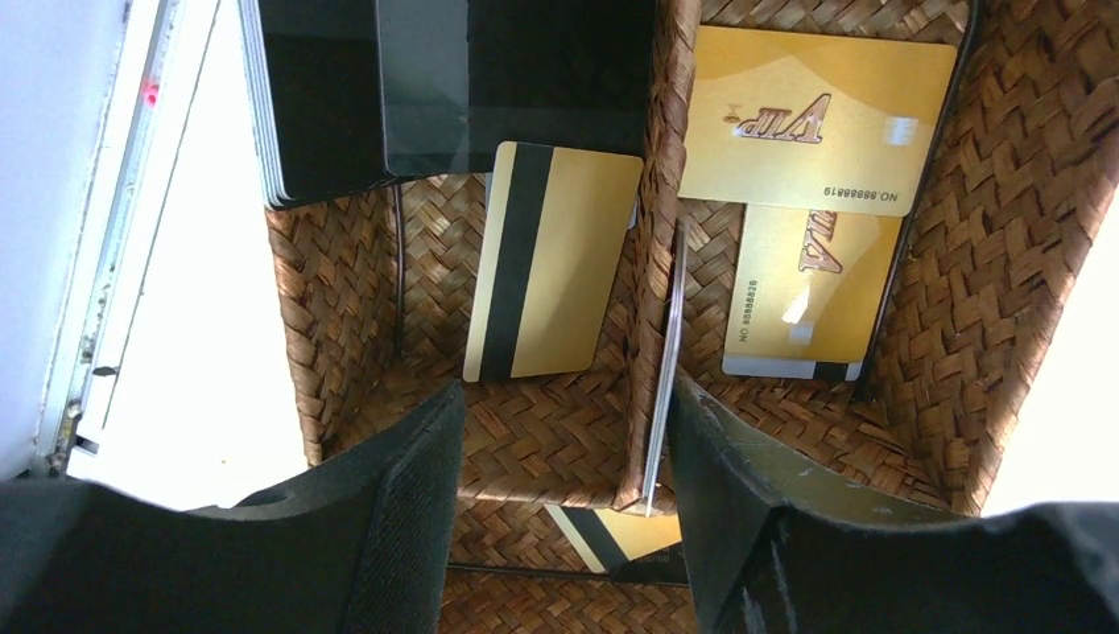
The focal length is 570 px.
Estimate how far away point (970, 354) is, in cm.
16.4
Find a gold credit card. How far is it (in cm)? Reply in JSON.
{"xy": [813, 111], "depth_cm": 18.7}
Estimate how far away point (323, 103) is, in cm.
13.3
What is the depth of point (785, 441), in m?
0.196
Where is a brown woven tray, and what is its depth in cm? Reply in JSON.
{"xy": [1019, 188], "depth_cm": 14.9}
